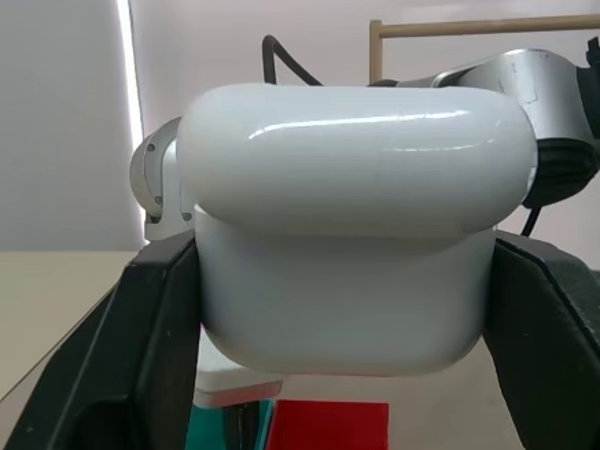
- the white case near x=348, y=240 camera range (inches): 3.4
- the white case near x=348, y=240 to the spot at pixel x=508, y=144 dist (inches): 1.1
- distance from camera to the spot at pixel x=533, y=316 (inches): 3.1
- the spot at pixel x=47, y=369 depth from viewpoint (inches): 2.5
